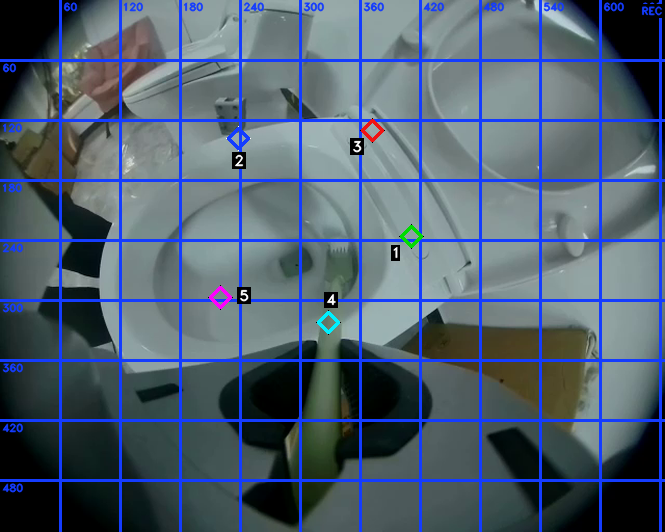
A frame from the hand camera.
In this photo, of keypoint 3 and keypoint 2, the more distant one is keypoint 3.
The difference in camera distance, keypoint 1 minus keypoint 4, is 8.6 cm.
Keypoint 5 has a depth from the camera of 27.9 cm.
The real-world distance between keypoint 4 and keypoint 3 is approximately 27.8 cm.
